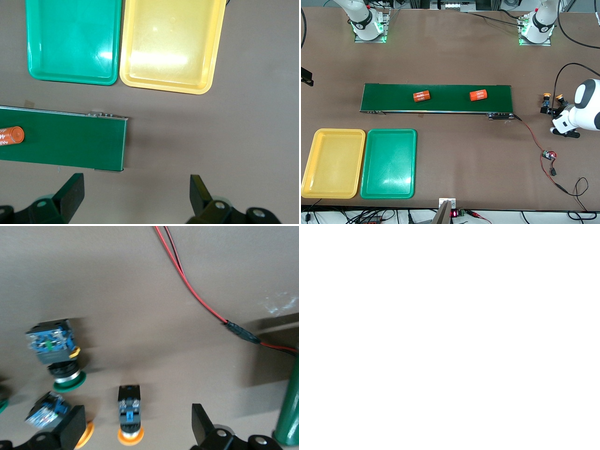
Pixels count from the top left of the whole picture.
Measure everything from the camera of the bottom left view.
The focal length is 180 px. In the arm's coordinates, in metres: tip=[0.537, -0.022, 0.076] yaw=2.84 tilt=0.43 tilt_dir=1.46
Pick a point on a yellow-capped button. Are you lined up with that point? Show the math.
Yellow-capped button: at (129, 415)
Going straight down, the gripper lands at: (137, 357)
Error right in the image ≈ -0.014 m
Error up in the image ≈ -0.068 m
Image right, in the arm's axes = (cos(yaw), sin(yaw)) = (cos(2.84), sin(2.84)) = (-0.955, 0.297)
Image up, in the arm's axes = (-sin(yaw), cos(yaw)) = (-0.297, -0.955)
Move = error right * image right + error up * image up = -0.014 * (-0.955, 0.297) + (-0.068) * (-0.297, -0.955) = (0.034, 0.061) m
Target = tip + move = (0.537, -0.022) + (0.034, 0.061) = (0.571, 0.039) m
Length of the move = sqrt(0.034^2 + 0.061^2) = 0.070 m
Lined up (within 0.02 m)? 0.070 >= 0.02, so no
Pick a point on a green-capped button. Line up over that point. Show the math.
Green-capped button: at (55, 352)
Going straight down, the gripper lands at: (137, 357)
Error right in the image ≈ -0.084 m
Error up in the image ≈ 0.032 m
Image right, in the arm's axes = (cos(yaw), sin(yaw)) = (cos(2.84), sin(2.84)) = (-0.955, 0.297)
Image up, in the arm's axes = (-sin(yaw), cos(yaw)) = (-0.297, -0.955)
Move = error right * image right + error up * image up = -0.084 * (-0.955, 0.297) + 0.032 * (-0.297, -0.955) = (0.071, -0.056) m
Target = tip + move = (0.537, -0.022) + (0.071, -0.056) = (0.608, -0.078) m
Length of the move = sqrt(0.071^2 + (-0.056)^2) = 0.090 m
Lined up already (within 0.02 m)? 0.090 >= 0.02, so no
